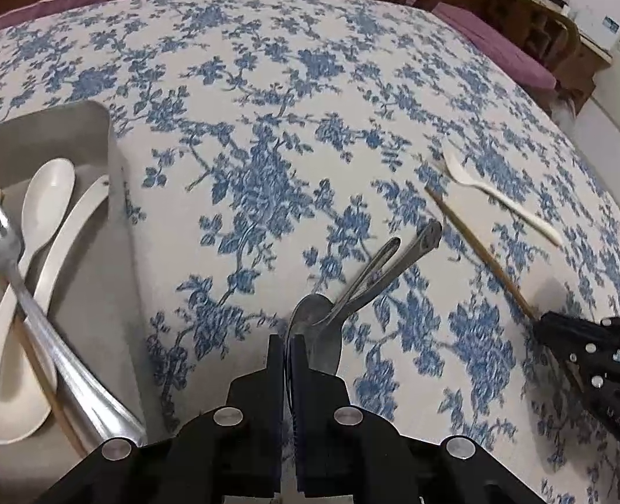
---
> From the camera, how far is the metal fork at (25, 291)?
0.137 metres.
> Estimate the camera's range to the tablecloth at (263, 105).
0.281 metres.
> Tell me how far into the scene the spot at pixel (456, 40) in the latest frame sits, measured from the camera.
0.518 metres.
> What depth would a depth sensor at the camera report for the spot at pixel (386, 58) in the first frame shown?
0.387 metres.
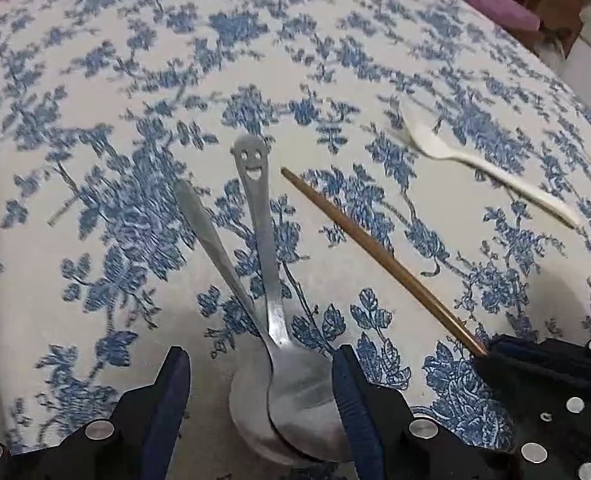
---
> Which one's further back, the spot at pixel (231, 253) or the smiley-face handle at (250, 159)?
The smiley-face handle at (250, 159).
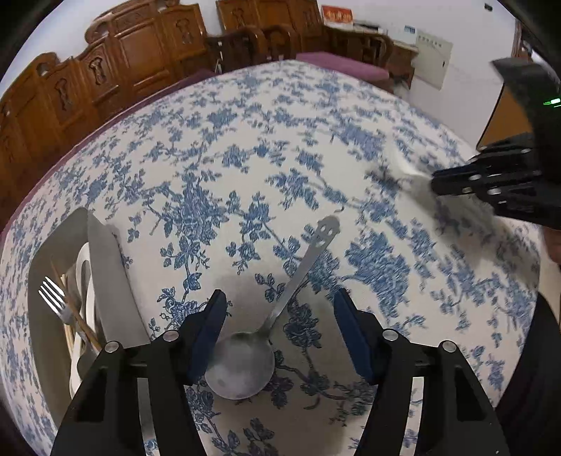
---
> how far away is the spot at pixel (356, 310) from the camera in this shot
0.092 metres.
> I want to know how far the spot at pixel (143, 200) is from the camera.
0.209 metres.
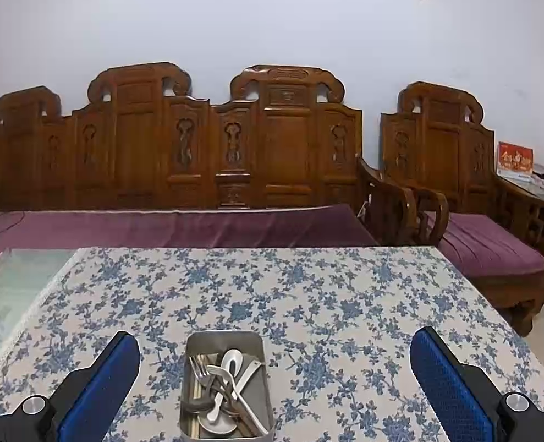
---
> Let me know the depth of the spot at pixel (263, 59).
1.444 metres.
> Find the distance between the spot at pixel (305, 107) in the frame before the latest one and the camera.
0.302 metres.
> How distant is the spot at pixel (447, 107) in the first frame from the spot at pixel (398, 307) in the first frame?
0.261 metres.
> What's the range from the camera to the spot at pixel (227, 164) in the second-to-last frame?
0.230 metres.
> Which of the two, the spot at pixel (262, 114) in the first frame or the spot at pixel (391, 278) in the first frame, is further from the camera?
The spot at pixel (262, 114) in the first frame.
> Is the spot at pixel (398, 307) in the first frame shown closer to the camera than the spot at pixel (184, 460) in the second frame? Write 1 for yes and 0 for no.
0
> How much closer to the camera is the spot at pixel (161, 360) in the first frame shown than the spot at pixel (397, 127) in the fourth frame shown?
1.380 metres.
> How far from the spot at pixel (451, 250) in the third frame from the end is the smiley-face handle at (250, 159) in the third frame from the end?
0.112 metres.
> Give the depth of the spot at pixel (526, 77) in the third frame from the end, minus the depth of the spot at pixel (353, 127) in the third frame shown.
0.061 metres.
